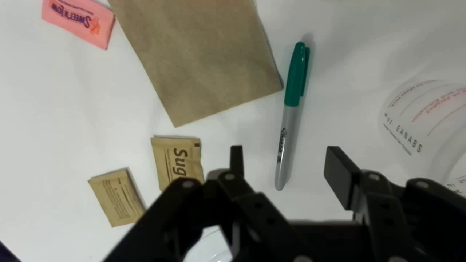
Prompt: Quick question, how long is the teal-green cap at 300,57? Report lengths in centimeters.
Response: Approx. 5 centimetres

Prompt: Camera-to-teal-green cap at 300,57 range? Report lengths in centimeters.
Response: Approx. 21 centimetres

